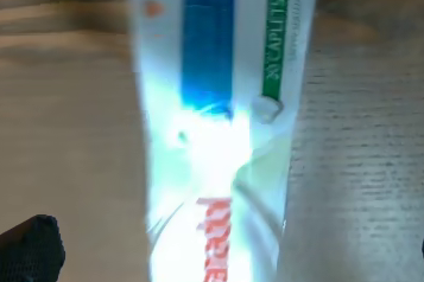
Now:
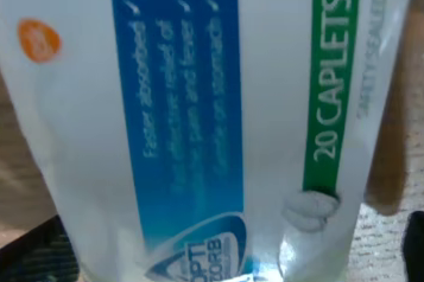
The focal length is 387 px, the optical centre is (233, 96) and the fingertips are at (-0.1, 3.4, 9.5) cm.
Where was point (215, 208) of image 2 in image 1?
[217, 98]
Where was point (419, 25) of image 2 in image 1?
[350, 30]
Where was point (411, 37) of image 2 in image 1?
[347, 36]
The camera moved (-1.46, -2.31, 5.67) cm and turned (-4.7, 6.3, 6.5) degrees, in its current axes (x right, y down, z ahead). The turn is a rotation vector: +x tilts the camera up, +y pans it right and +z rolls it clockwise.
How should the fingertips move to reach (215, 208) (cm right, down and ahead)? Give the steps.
Match in image 1: (217, 98)
Lens distortion: small
Without the rotation = (217, 98) rotated by (4.7, -6.3, -6.5) degrees = (172, 70)
Parallax in y = 70 − 208 = -138 px
Pixels from centre = 70 − 96 = -26 px
Depth = (focal length × move down − pixels from centre × move ahead) / parallax = (387 × (-2.31) − (-26) × 5.67) / (-138) = (-893.97 − (-147.42)) / (-138) = -746.55 / (-138) = 5.4 cm
Right of the camera = (x − centre x) × depth / focal length = (215 − 233) × 5.4 / 387 = -0.3 cm
Down from the camera = (y − centre y) × depth / focal length = (208 − 96) × 5.4 / 387 = 1.6 cm
Offset = (right, down, depth) − fingertips = (-0.3, 1.6, 5.4) − (-0.1, 3.4, 9.5) = (-0.2, -1.8, -4.1) cm
Between the fingers? no
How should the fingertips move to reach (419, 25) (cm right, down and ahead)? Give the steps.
Match in image 1: (350, 30)
Lens distortion: small
Without the rotation = (350, 30) rotated by (4.7, -6.3, -6.5) degrees = (297, -11)
Parallax in x = 297 − 419 = -122 px
Pixels from centre = 297 − 233 = 64 px
Depth = (focal length × move right − pixels from centre × move ahead) / parallax = (387 × (-1.46) − 64 × 5.67) / (-122) = (-565.02 − 362.88) / (-122) = -927.9 / (-122) = 7.6 cm
Right of the camera = (x − centre x) × depth / focal length = (419 − 233) × 7.6 / 387 = 3.7 cm
Down from the camera = (y − centre y) × depth / focal length = (25 − 96) × 7.6 / 387 = -1.4 cm
Offset = (right, down, depth) − fingertips = (3.7, -1.4, 7.6) − (-0.1, 3.4, 9.5) = (3.8, -4.8, -1.9) cm
Between the fingers? no
